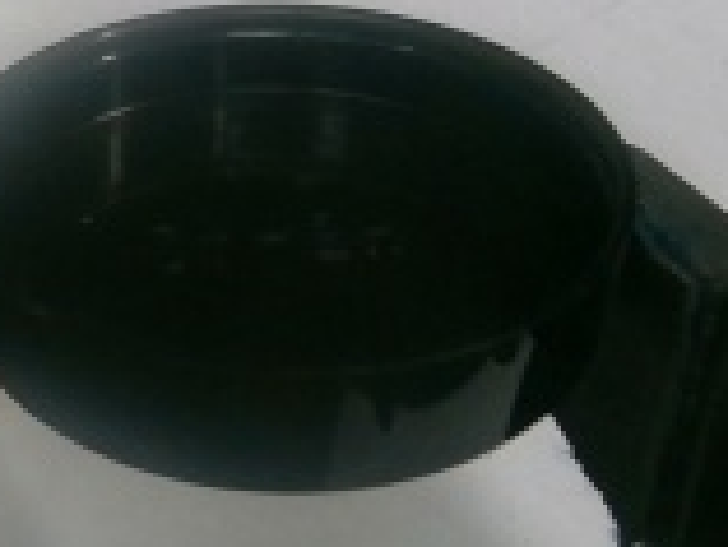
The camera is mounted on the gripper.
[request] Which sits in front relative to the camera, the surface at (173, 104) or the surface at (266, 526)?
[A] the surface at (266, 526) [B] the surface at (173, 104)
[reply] [B] the surface at (173, 104)
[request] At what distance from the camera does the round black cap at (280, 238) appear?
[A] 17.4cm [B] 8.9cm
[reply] [B] 8.9cm
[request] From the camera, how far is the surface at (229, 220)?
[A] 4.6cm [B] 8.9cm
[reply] [B] 8.9cm
